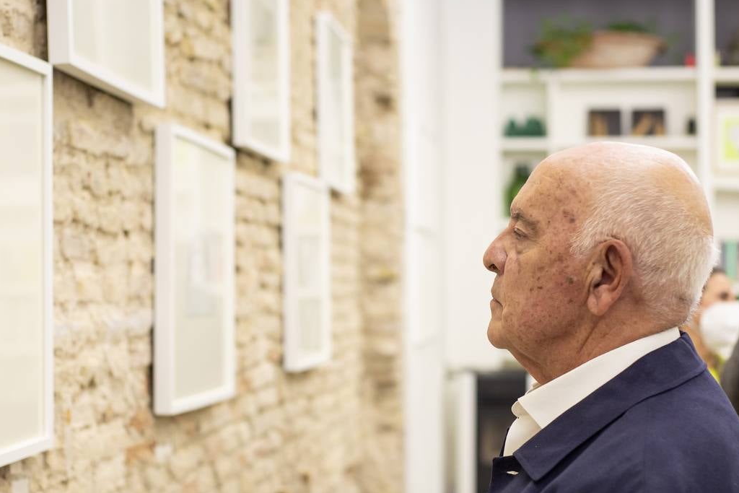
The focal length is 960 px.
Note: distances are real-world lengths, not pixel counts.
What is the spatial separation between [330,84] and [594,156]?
312 centimetres

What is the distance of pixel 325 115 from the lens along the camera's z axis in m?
4.24

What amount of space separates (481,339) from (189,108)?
510 centimetres

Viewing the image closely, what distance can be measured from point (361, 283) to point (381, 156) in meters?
0.76

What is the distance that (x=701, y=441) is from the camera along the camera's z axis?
1199mm

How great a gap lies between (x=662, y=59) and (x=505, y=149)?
5.13ft

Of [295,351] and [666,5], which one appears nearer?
[295,351]

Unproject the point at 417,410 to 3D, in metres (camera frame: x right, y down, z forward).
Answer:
(0.31, 1.05, 6.14)

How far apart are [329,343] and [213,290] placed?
1474mm

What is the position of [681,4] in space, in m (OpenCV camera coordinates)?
(2.57, -1.99, 8.10)

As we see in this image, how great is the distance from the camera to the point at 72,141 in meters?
2.08

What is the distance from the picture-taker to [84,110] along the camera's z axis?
2138 mm

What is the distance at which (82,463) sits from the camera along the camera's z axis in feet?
6.87

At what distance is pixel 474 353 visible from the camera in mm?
7526

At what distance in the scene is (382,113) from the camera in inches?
224

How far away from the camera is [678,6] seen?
26.6 feet

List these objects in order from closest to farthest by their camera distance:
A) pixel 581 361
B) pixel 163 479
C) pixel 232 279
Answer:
pixel 581 361, pixel 163 479, pixel 232 279

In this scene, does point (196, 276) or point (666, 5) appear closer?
point (196, 276)

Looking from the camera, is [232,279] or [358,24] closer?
[232,279]

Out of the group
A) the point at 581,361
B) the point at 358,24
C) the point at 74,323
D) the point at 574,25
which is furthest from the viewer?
the point at 574,25

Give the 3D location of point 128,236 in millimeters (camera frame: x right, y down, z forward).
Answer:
(-601, -25, 2375)

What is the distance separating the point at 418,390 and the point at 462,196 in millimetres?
1959

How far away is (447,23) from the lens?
7684 mm
